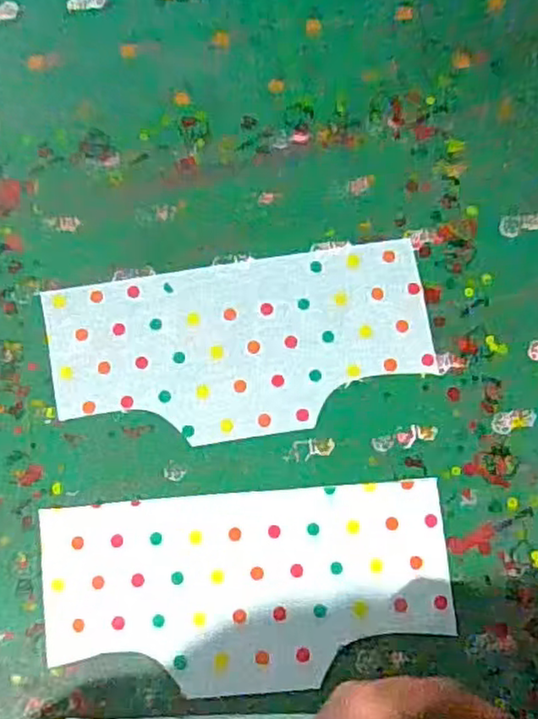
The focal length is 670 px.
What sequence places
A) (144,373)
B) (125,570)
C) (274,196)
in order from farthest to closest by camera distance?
(274,196) > (144,373) > (125,570)

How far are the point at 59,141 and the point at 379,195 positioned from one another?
26.1cm

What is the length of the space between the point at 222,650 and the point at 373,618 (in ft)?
0.353

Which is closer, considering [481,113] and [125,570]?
[125,570]

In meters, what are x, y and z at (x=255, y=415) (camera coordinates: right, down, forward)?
(-0.010, 0.044, 0.496)

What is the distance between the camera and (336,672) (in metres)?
0.442

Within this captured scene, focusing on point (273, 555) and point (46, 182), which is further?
point (46, 182)

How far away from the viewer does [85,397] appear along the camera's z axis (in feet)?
1.629

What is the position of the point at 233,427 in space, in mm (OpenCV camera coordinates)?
(-26, 52, 491)

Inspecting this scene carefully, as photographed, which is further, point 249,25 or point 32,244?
point 249,25

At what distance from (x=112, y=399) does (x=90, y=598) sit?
14.5 centimetres

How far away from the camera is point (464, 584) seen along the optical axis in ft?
1.518

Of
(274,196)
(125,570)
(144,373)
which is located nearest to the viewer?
(125,570)

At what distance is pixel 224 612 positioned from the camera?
17.73 inches

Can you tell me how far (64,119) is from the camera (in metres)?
0.570

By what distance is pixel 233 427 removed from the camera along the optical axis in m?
0.491

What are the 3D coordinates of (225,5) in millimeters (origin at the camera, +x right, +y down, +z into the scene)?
(-38, -295, 611)

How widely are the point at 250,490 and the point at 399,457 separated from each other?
0.112 metres

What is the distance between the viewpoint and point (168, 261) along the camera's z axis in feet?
1.752

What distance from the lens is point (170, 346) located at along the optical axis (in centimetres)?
51.1

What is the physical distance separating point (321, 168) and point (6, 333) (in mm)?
279

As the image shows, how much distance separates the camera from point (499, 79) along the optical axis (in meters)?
0.590

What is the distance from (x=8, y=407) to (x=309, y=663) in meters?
0.286
